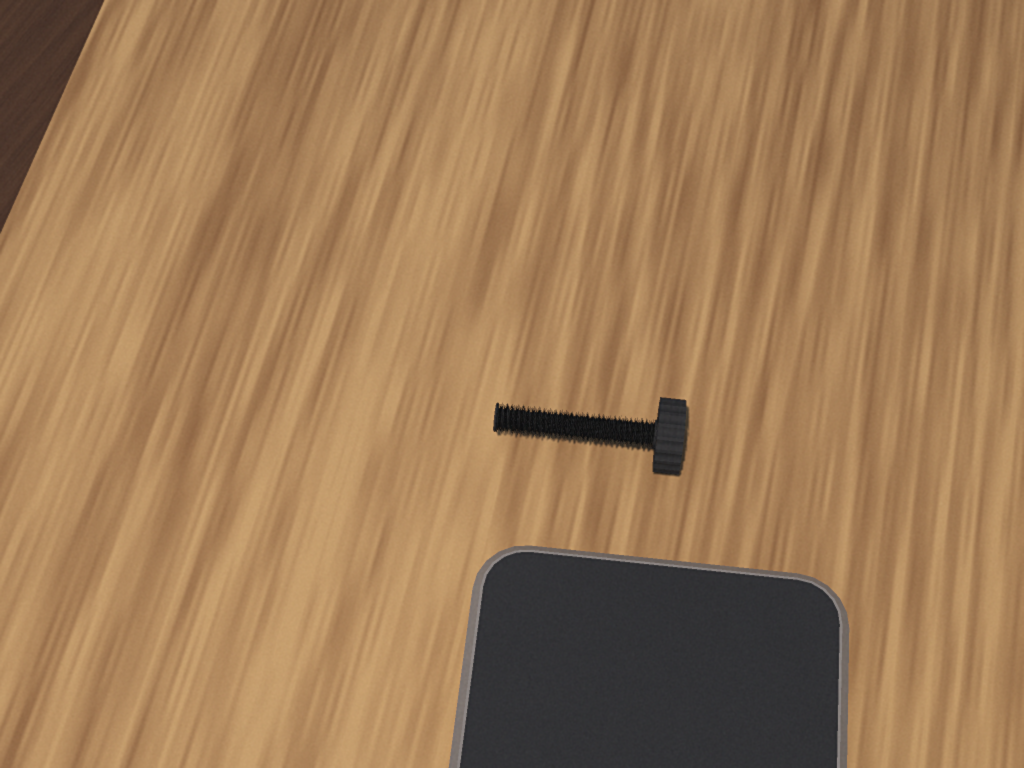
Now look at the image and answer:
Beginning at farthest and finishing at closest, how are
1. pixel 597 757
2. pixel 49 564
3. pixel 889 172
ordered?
pixel 889 172 → pixel 49 564 → pixel 597 757

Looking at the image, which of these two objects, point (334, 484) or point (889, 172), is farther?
point (889, 172)

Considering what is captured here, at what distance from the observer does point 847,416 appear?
33.2cm

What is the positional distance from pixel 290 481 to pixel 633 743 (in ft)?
0.28

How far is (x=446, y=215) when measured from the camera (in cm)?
35.5

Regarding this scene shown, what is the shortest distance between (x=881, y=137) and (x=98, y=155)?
0.556ft

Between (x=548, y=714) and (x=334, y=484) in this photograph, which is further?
(x=334, y=484)

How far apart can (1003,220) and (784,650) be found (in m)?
0.11

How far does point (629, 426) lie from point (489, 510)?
0.03 metres

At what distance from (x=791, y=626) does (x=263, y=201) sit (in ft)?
0.47

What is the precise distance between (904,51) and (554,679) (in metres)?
0.17

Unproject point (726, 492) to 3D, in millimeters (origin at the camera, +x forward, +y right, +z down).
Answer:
(324, 41, 21)

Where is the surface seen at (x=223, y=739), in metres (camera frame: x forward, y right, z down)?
(0.300, -0.052, 0.063)

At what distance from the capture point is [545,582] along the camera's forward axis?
12.04 inches

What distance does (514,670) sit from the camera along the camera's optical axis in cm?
29.8

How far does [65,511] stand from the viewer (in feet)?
1.06

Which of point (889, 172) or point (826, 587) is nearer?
point (826, 587)

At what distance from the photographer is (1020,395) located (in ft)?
1.10

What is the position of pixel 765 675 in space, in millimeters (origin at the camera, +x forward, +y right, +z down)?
(297, 45, 52)

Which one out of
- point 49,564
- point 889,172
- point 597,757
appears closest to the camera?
point 597,757

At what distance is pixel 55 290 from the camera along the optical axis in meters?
0.35

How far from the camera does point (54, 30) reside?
38.3cm

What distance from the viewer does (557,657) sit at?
29.9 centimetres
